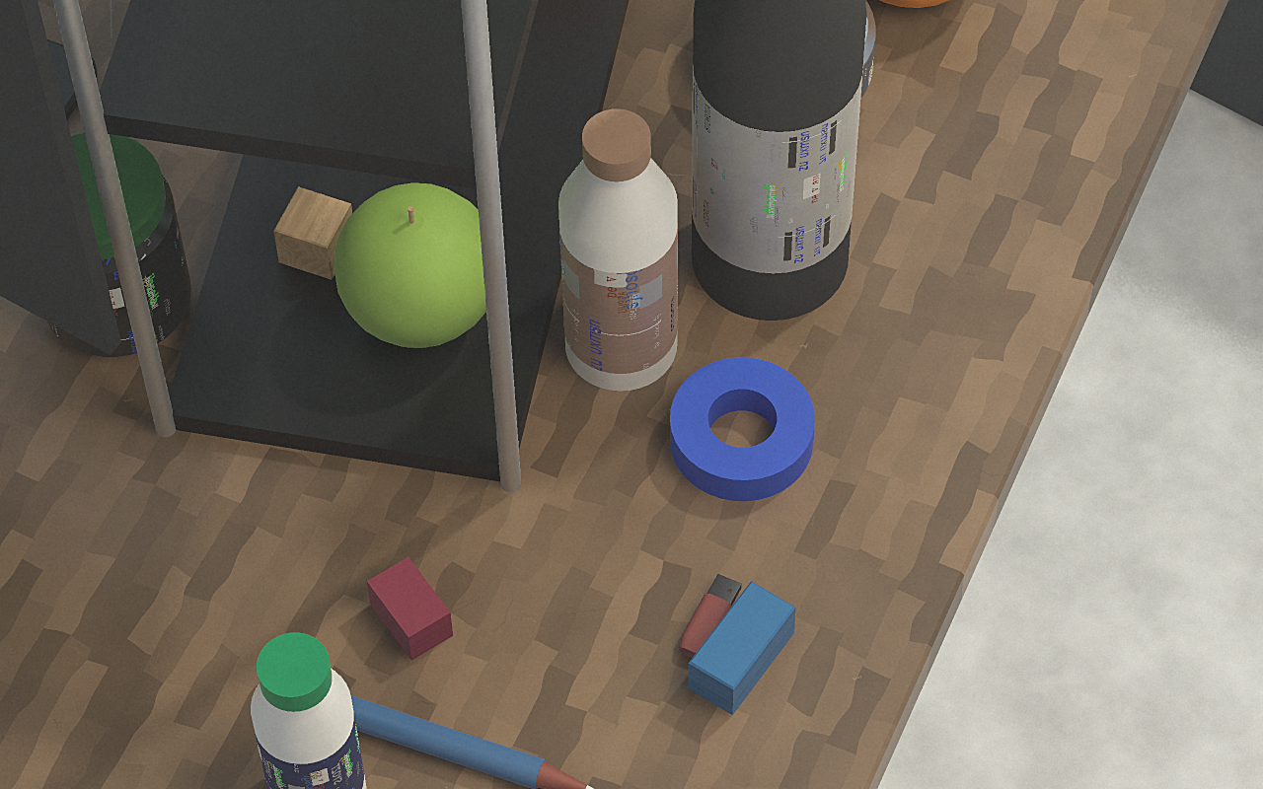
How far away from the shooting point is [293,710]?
4.651 feet

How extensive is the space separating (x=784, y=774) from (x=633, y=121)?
294mm

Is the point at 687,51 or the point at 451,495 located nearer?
the point at 451,495

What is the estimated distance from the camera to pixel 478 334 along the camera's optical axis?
163.0 centimetres

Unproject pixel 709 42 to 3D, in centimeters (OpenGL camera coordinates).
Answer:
(3.4, 15.3, -149.9)

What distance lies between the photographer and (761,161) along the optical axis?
5.056ft

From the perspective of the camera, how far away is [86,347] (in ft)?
5.349

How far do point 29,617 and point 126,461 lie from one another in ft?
0.299

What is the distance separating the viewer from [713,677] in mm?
1517

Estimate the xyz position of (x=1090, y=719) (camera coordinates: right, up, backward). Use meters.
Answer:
(0.333, -0.236, -2.503)

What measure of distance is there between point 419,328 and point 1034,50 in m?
0.364

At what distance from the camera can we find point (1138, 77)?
1724 millimetres

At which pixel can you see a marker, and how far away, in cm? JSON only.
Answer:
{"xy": [460, 748], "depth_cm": 151.3}

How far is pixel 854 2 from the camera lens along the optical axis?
1497mm

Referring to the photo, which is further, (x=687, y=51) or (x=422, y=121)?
(x=687, y=51)

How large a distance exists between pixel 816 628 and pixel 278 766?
0.852 feet

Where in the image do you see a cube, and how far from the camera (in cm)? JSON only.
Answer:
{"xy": [311, 232], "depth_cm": 162.9}

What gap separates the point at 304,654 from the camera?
4.653 feet

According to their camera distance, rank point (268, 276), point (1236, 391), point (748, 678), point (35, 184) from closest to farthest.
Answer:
point (35, 184) → point (748, 678) → point (268, 276) → point (1236, 391)
